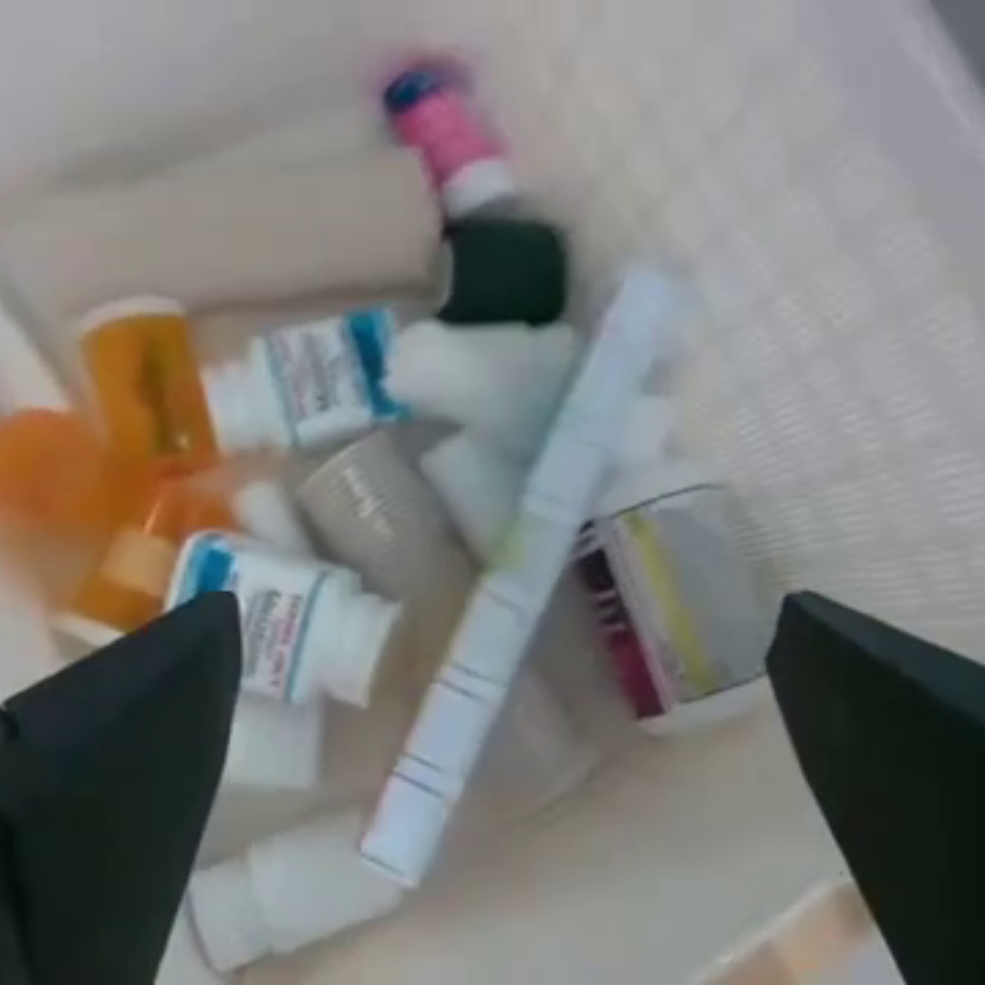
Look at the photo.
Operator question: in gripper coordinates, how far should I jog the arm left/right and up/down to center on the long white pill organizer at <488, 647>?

It's 1 cm to the right and 11 cm down.

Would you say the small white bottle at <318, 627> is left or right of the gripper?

The small white bottle at <318, 627>? left.

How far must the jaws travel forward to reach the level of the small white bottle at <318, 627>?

Still 18 cm.

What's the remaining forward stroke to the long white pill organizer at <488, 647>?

Looks like 19 cm.

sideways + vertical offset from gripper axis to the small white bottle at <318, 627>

In the gripper's own frame, pointing the fingers straight at the small white bottle at <318, 627> calls for a shift of 5 cm to the left and 10 cm down.

